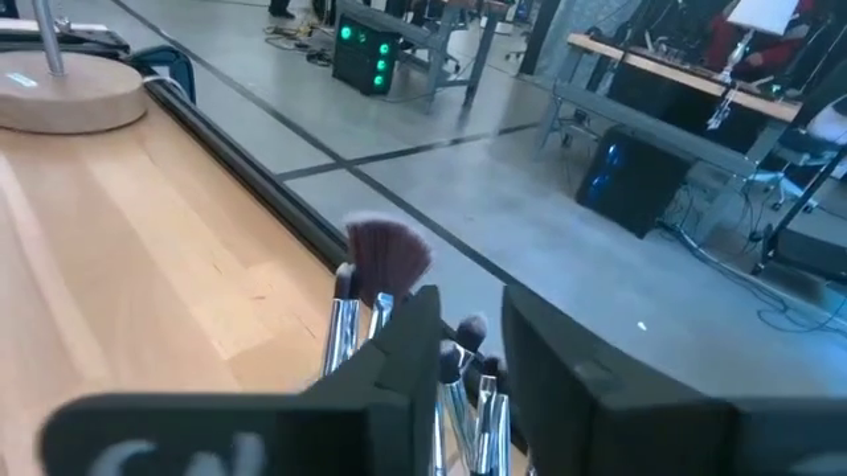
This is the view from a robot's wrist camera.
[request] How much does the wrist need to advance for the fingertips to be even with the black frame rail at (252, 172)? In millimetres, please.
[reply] 294 mm.
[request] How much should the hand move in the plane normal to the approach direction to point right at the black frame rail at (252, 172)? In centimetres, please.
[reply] 16.6 cm to the left, 2.7 cm down.
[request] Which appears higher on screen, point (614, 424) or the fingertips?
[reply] The fingertips.
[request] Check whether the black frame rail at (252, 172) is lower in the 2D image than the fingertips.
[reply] No.
